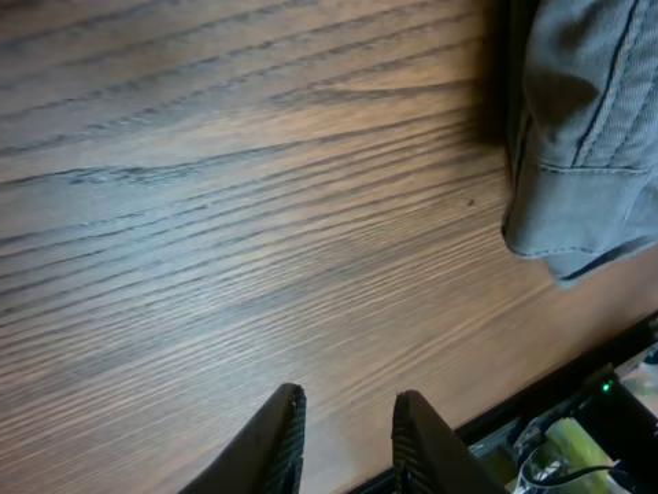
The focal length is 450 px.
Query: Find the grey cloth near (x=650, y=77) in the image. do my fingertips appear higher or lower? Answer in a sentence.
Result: In the image, the fingertips appear lower than the grey cloth near (x=650, y=77).
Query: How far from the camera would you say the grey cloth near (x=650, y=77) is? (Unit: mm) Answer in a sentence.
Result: Along the camera's viewing axis, the grey cloth is 116 mm out.
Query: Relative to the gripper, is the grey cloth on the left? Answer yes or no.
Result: no
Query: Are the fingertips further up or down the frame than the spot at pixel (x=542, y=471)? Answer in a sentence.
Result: The fingertips are further up in the frame.
